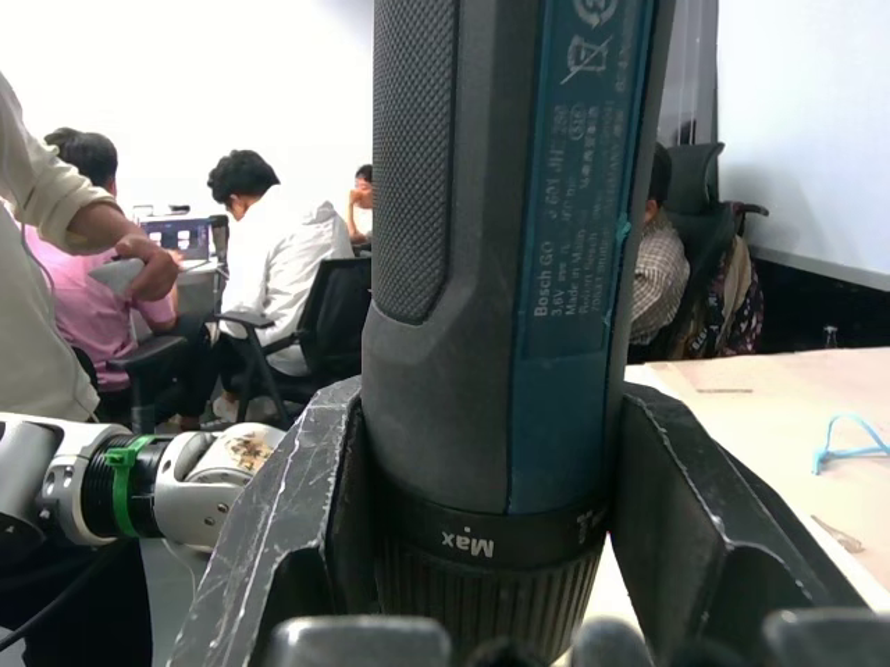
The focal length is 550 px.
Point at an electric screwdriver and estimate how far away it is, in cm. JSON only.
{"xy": [518, 107], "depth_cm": 5.7}
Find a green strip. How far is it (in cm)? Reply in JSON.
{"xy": [121, 457], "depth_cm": 27.2}
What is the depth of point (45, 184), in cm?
70.3
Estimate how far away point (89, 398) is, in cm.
74.0
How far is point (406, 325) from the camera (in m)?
0.067
